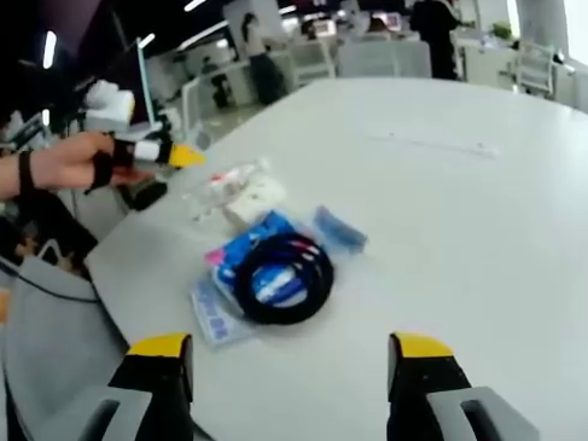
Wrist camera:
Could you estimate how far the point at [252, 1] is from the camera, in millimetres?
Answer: 2740 mm.
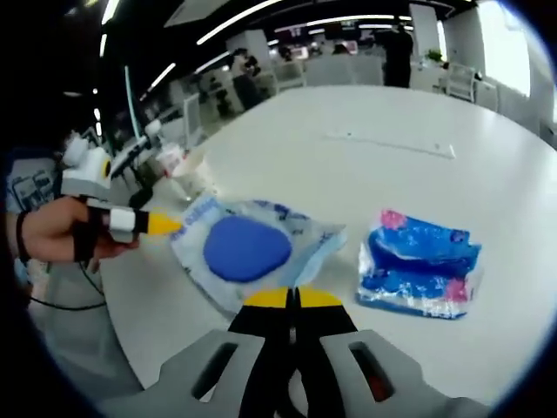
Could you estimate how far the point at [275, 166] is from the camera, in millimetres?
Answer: 342 mm.
